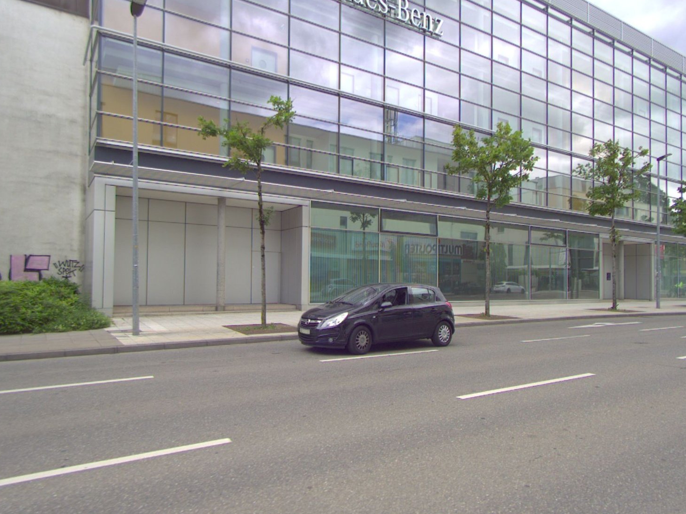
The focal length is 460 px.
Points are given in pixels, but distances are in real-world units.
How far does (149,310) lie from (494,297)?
696 inches

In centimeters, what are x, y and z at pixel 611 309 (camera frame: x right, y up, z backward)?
(1226, -231, -2222)

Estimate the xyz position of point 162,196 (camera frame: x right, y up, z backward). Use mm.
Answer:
(-6873, 2194, -17056)

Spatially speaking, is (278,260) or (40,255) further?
(278,260)

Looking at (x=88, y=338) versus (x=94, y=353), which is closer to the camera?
(x=94, y=353)

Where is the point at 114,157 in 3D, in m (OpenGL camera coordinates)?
(-7.40, 3.10, -14.38)

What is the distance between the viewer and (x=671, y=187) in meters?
30.0

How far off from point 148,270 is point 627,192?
22.9 m

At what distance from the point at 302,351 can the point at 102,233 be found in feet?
28.3

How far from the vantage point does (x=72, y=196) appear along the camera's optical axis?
16.3 meters

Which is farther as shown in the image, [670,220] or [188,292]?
[670,220]

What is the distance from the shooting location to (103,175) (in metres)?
14.2

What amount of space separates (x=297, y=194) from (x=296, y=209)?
1.15m

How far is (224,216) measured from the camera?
18.4 meters

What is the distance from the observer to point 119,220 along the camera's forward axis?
16161 mm

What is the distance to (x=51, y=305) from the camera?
38.3 ft

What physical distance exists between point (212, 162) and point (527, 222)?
60.8ft

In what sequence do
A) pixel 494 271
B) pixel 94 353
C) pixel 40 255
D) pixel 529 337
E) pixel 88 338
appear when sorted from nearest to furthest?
pixel 94 353
pixel 88 338
pixel 529 337
pixel 40 255
pixel 494 271

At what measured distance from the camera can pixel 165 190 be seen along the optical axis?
51.7 feet

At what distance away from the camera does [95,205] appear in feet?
46.1

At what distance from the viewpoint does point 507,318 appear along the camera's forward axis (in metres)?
17.2

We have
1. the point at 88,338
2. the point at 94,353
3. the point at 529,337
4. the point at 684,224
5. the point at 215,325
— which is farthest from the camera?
the point at 684,224

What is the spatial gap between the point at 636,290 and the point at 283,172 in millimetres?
29859
